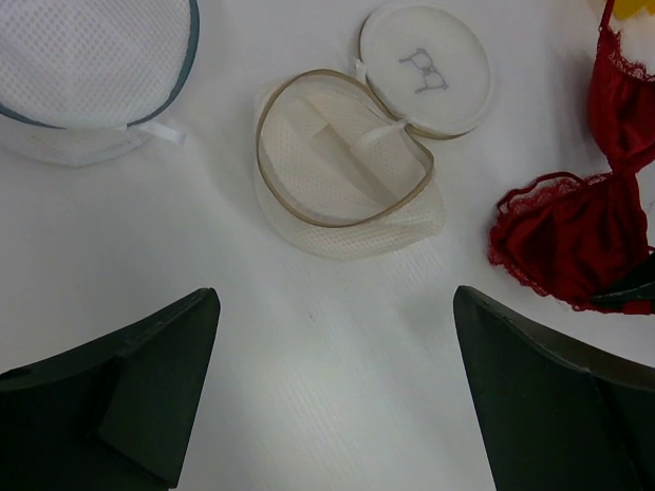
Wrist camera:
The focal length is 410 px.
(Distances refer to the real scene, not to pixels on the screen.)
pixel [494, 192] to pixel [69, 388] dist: 435 millimeters
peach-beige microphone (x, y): Can't see any peach-beige microphone
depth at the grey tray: Not in the image
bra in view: Yes
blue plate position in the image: Not visible
